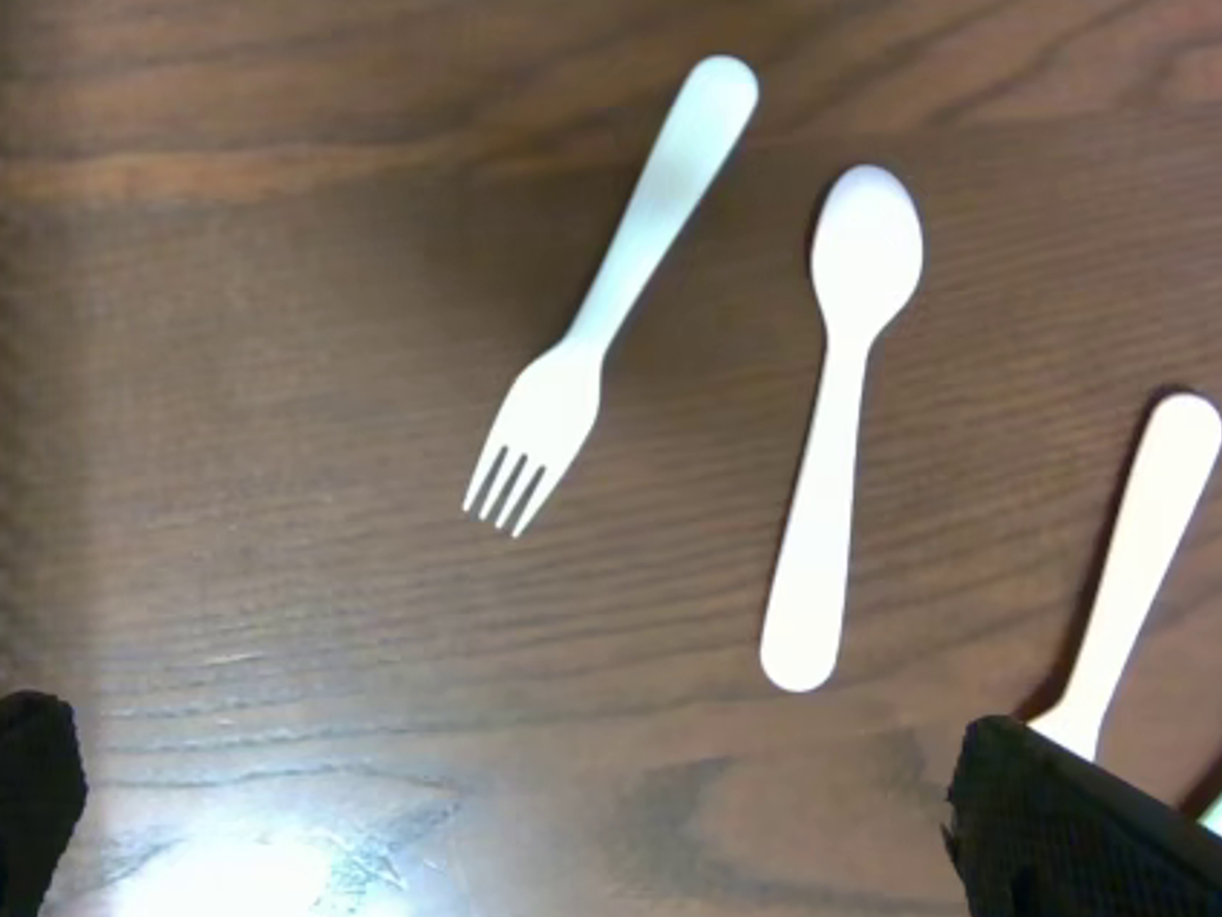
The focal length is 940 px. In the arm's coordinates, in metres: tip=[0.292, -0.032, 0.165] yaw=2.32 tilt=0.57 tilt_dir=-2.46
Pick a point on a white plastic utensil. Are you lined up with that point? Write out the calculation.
White plastic utensil: at (1185, 431)
Going straight down, the gripper lands at: (480, 643)
Gap right in the picture: about 0.215 m
Gap up in the picture: about 0.065 m
Picture right, in the arm's axes = (cos(yaw), sin(yaw)) = (cos(2.32), sin(2.32)) = (-0.681, 0.732)
Picture up, in the arm's axes = (-sin(yaw), cos(yaw)) = (-0.732, -0.681)
Move = gap right * picture right + gap up * picture up = 0.215 * (-0.681, 0.732) + 0.065 * (-0.732, -0.681) = (-0.194, 0.113) m
Goal = tip + move = (0.292, -0.032) + (-0.194, 0.113) = (0.098, 0.081) m
Length of the move = sqrt((-0.194)^2 + 0.113^2) = 0.225 m
Lined up (within 0.02 m)? 0.225 >= 0.02, so no
